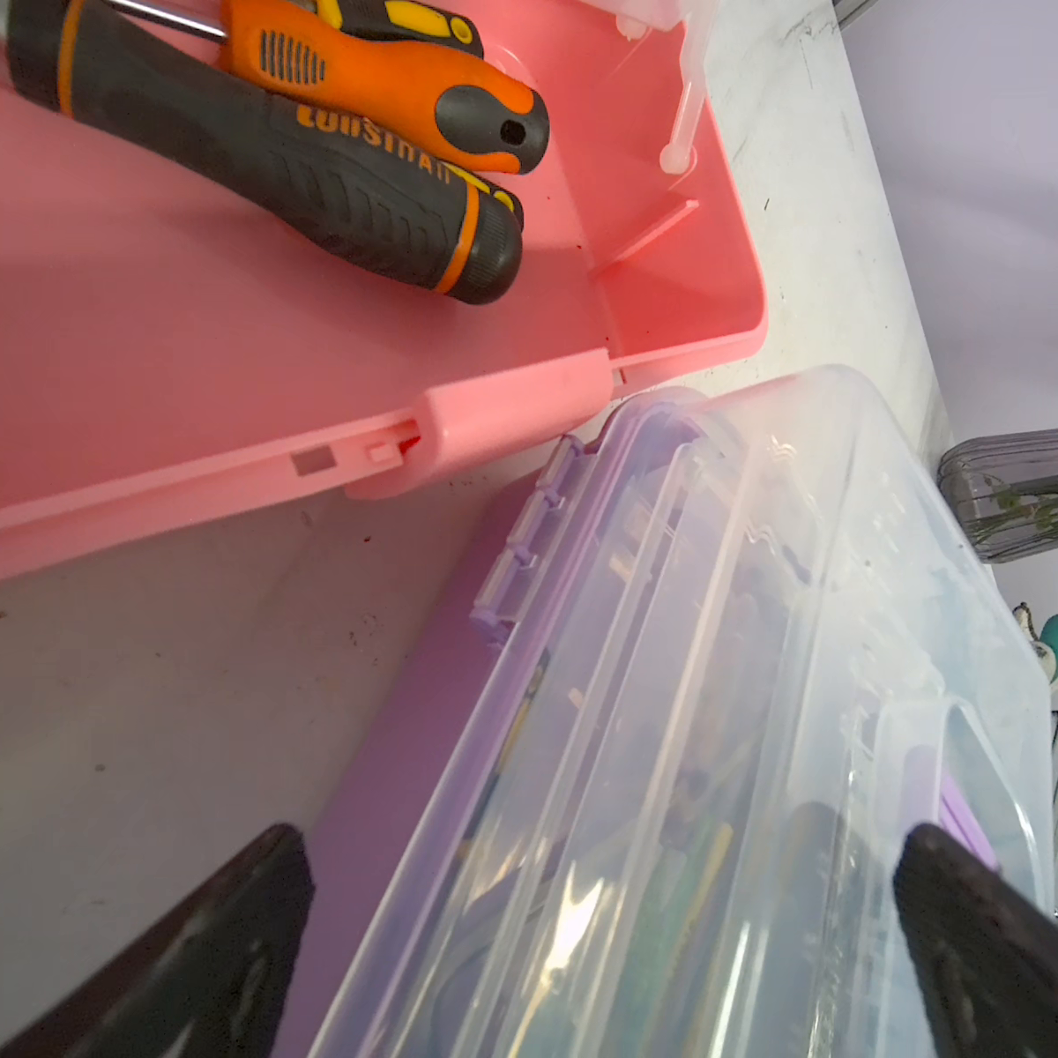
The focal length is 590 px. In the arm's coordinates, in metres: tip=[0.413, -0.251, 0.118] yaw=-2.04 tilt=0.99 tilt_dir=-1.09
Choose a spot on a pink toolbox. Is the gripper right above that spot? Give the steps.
Pink toolbox: pixel (80, 361)
Going straight down, the gripper lands at: (384, 793)
Offset right in the image ≈ -0.082 m
Offset up in the image ≈ 0.093 m
Image right, in the arm's axes = (cos(yaw), sin(yaw)) = (cos(-2.04), sin(-2.04)) = (-0.452, -0.892)
Image up, in the arm's axes = (-sin(yaw), cos(yaw)) = (0.892, -0.452)
Move = offset right × image right + offset up × image up = -0.082 × (-0.452, -0.892) + 0.093 × (0.892, -0.452) = (0.120, 0.031) m
Goal = tip + move = (0.413, -0.251) + (0.120, 0.031) = (0.533, -0.220) m
Length of the move = √(0.120² + 0.031²) = 0.124 m
Lined up (within 0.02 m)? 0.124 ≥ 0.02, so no
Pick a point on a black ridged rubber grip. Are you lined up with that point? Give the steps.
Black ridged rubber grip: pixel (356, 189)
Going straight down, the gripper lands at: (384, 793)
Offset right in the image ≈ -0.036 m
Offset up in the image ≈ 0.144 m
Image right, in the arm's axes = (cos(yaw), sin(yaw)) = (cos(-2.04), sin(-2.04)) = (-0.452, -0.892)
Image up, in the arm's axes = (-sin(yaw), cos(yaw)) = (0.892, -0.452)
Move = offset right × image right + offset up × image up = -0.036 × (-0.452, -0.892) + 0.144 × (0.892, -0.452) = (0.145, -0.033) m
Goal = tip + move = (0.413, -0.251) + (0.145, -0.033) = (0.558, -0.284) m
Length of the move = √(0.145² + (-0.033)²) = 0.149 m
Lined up (within 0.02 m)? 0.149 ≥ 0.02, so no
